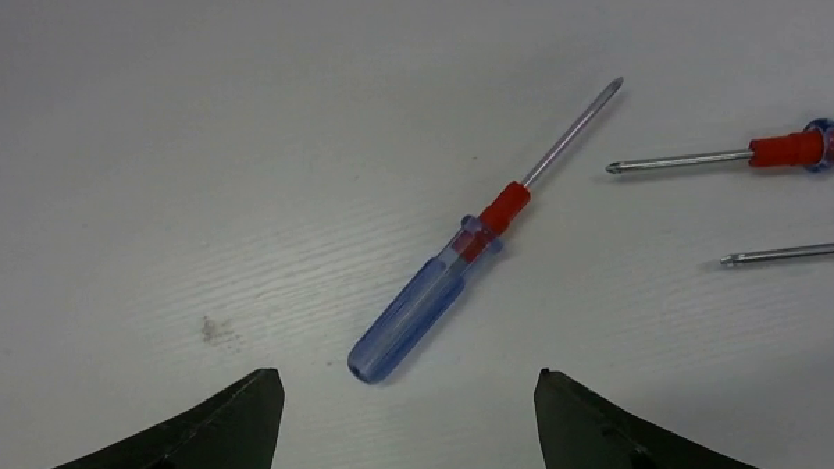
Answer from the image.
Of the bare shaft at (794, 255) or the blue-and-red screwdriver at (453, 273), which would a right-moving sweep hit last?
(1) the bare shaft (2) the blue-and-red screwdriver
1

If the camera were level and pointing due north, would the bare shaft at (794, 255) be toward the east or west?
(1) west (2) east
2

